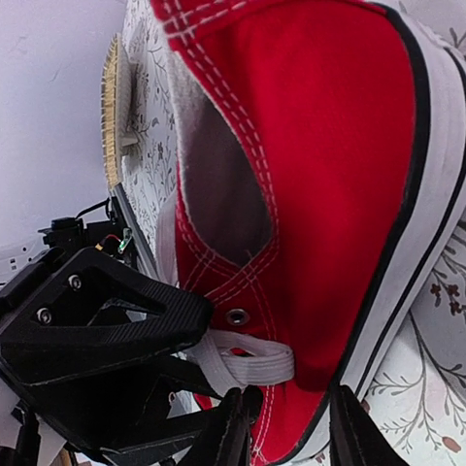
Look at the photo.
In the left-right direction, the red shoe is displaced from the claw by 0.8 cm to the right.
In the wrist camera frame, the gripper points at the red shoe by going up.
